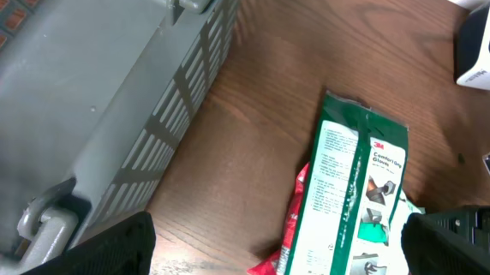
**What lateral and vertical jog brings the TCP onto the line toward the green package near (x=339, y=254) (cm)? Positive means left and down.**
[-7.7, +20.7]

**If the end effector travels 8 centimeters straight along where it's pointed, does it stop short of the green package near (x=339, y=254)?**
yes

